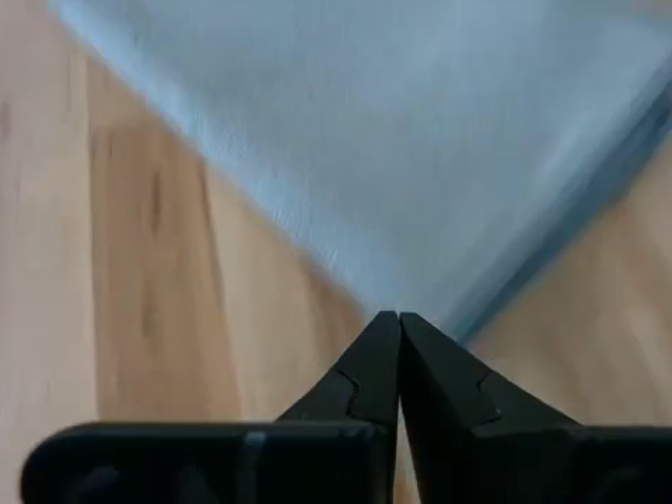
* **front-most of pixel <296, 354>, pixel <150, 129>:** pixel <296, 354>
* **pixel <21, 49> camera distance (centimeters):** 19.9
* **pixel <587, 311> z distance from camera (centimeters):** 13.9
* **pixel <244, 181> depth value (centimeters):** 16.7
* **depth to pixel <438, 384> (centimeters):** 6.9
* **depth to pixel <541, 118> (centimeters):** 16.2
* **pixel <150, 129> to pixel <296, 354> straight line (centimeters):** 10.4
